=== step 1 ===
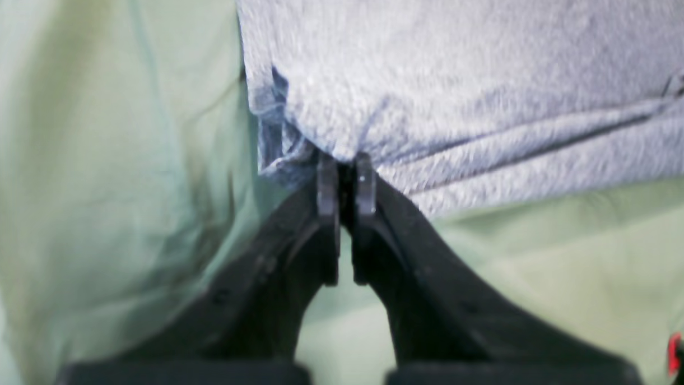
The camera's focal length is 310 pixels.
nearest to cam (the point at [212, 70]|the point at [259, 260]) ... The point at [259, 260].
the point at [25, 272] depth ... 7 in.
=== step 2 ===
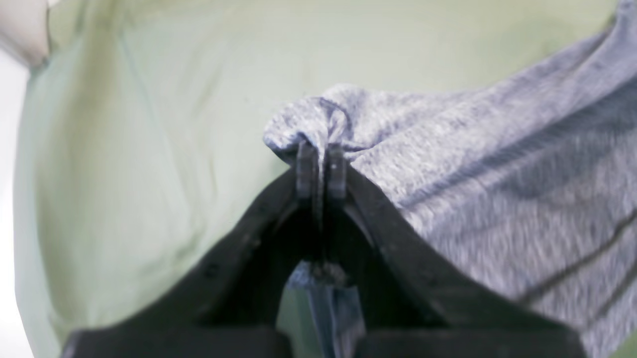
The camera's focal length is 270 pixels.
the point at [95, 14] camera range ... 11 in.
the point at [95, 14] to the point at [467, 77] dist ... 15 in.
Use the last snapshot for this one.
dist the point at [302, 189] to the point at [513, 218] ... 6 in.
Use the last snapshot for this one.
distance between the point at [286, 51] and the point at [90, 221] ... 8 in.
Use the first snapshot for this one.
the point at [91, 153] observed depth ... 7 in.
